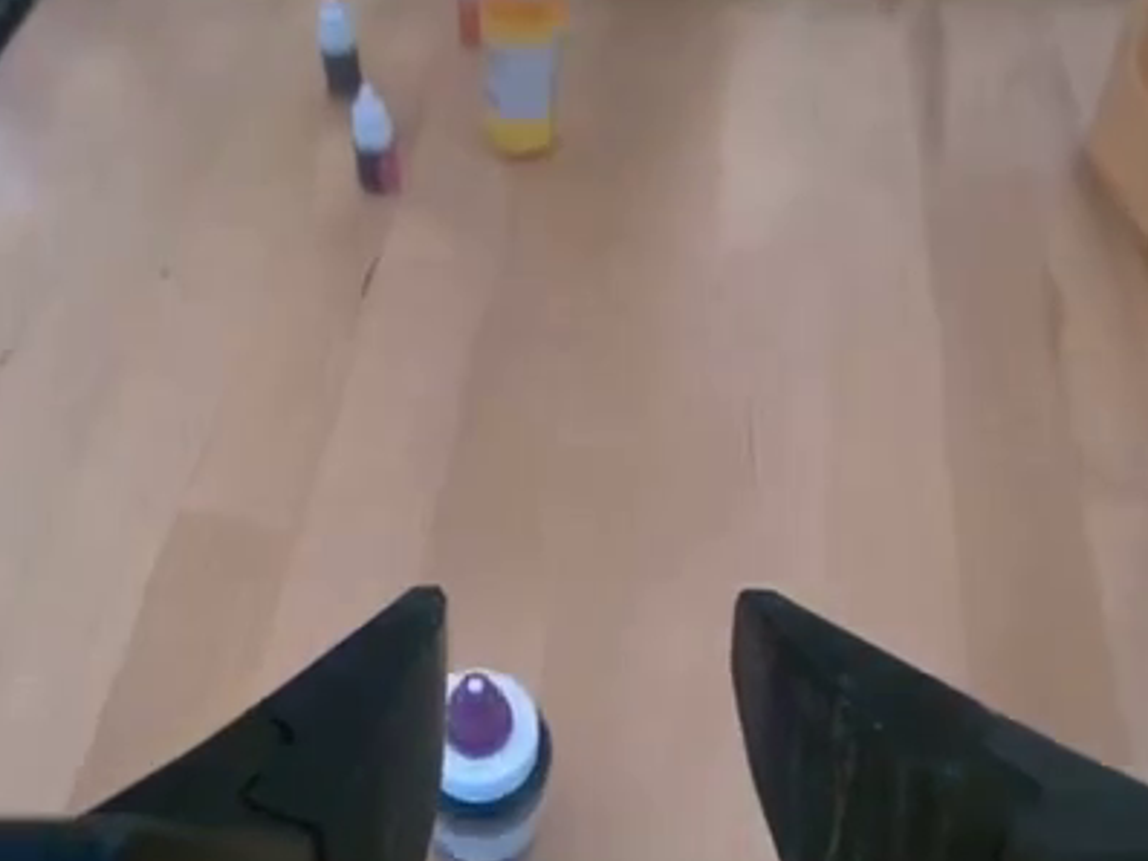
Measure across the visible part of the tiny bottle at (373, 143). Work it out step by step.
Real size ≈ 4.3 cm
Edge pixels: (366, 84), (380, 190)
Apparent size = √((380 - 366)² + (190 - 84)²) = 107 px
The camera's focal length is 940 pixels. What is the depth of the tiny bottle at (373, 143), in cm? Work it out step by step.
Depth = focal length × real size / apparent size = 940 × 4.3 / 107 = 37.8 cm
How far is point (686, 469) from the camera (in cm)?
34.4
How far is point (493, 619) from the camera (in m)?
0.32
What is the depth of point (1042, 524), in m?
0.33
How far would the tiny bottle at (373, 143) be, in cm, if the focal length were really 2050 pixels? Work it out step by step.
Depth = focal length × real size / apparent size = 2050 × 4.3 / 107 = 82.4 cm
